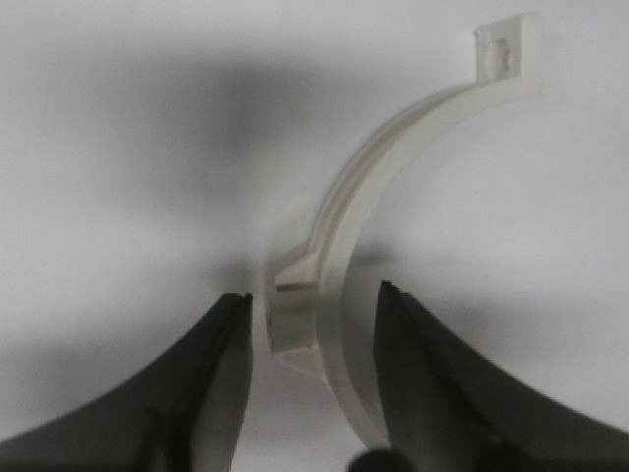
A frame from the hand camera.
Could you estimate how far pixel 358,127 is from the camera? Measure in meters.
0.138 metres

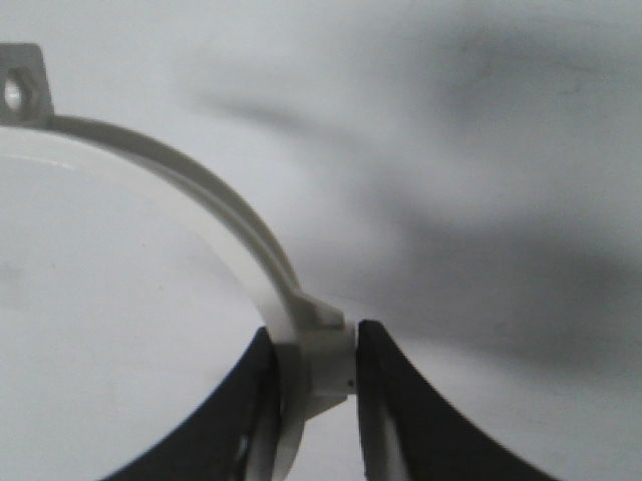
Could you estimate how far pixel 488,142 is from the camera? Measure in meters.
0.179 metres

